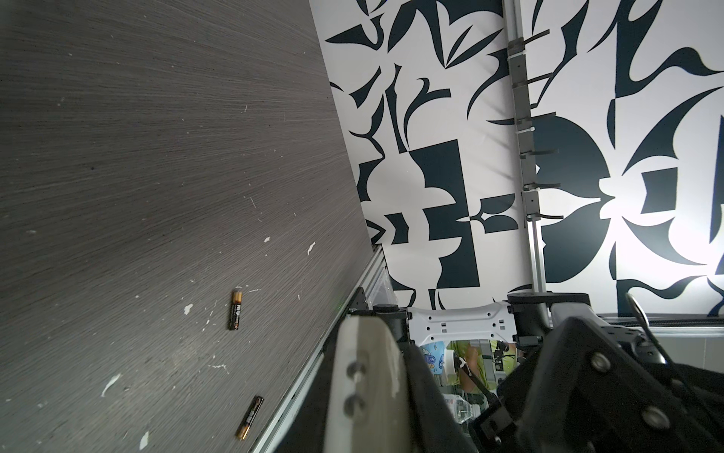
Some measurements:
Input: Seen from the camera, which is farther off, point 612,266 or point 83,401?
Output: point 612,266
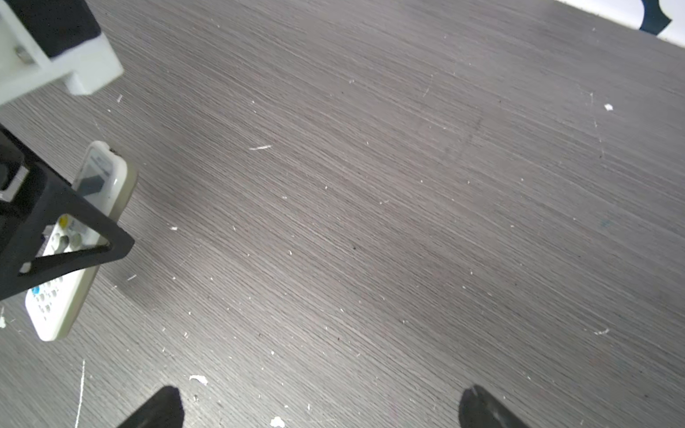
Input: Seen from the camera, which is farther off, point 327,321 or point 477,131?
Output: point 477,131
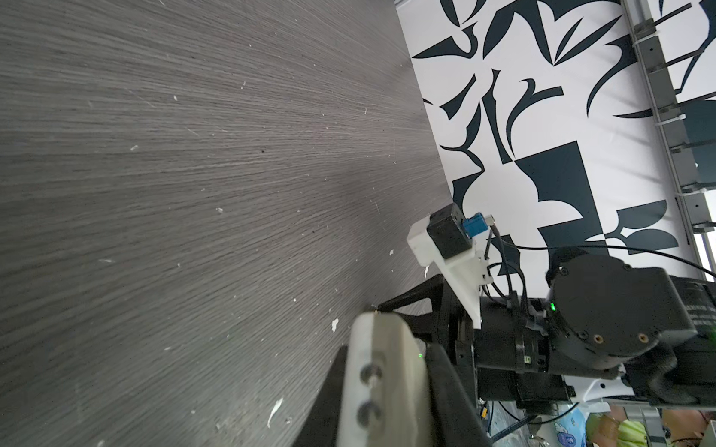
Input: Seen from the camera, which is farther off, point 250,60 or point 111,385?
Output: point 250,60
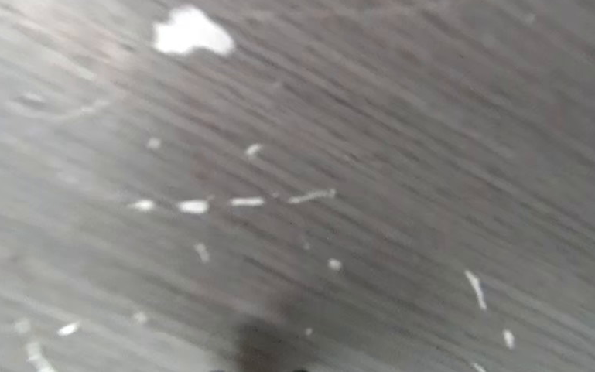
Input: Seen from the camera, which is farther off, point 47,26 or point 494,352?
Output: point 494,352
